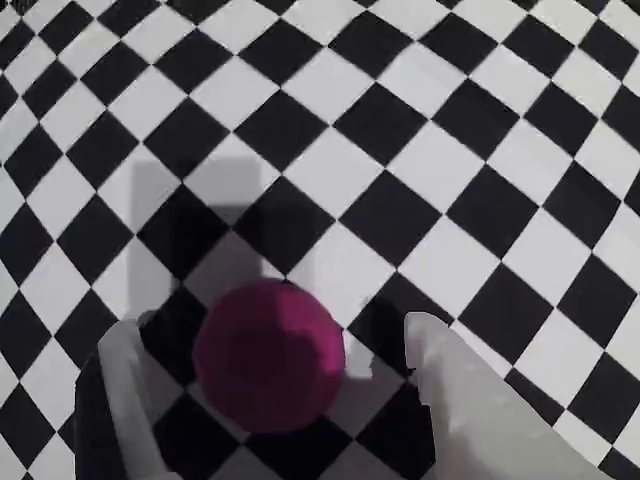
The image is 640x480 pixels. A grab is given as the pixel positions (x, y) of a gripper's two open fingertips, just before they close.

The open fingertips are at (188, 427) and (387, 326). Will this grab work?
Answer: Yes

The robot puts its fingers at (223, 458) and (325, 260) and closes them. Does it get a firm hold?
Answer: Yes

